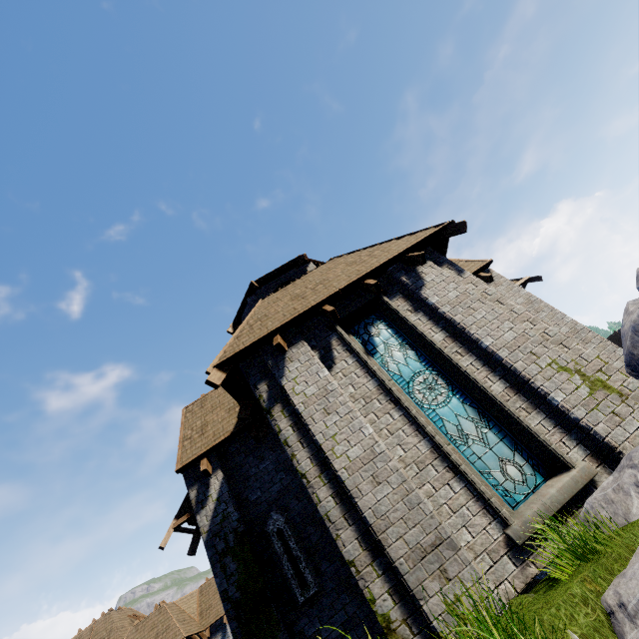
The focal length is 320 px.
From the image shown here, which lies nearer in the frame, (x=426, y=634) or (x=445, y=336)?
(x=426, y=634)

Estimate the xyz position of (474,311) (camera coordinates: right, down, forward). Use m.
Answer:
(3.41, -0.19, 7.02)

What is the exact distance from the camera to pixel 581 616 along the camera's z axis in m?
3.35

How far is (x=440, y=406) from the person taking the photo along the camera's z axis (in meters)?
6.29

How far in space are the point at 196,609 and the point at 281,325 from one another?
32.5 m

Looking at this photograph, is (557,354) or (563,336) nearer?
(557,354)

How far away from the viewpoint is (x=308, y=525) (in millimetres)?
7926

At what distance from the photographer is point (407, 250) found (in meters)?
8.12

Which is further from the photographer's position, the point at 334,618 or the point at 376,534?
the point at 334,618

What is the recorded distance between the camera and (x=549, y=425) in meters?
5.59

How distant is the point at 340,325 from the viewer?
7734 millimetres

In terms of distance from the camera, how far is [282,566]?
749 centimetres

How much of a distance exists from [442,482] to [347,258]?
276 inches

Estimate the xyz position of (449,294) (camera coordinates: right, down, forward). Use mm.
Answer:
(3024, -591, 7414)

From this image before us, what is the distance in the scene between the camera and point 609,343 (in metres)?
9.08

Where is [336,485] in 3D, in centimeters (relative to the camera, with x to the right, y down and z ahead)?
(31, 292, 561)

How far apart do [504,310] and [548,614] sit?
527 centimetres

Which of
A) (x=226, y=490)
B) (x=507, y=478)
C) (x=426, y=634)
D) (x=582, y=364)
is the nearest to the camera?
(x=426, y=634)

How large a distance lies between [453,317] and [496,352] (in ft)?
3.74

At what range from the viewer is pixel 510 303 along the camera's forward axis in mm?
7203

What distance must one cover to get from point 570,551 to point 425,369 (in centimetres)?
347

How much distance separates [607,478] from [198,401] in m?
11.7

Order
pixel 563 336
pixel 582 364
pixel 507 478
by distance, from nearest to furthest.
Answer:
pixel 507 478
pixel 582 364
pixel 563 336
